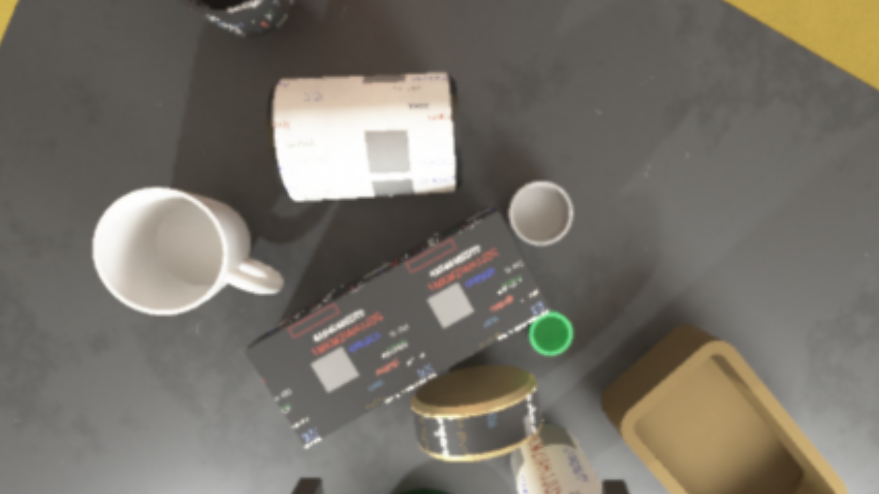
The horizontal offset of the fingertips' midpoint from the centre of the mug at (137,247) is 7.0 in.
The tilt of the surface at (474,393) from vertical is 0 deg.
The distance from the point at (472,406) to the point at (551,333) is 4.1 in.
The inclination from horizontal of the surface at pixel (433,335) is 0 deg.
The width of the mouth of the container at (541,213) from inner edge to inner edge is 1.6 in.
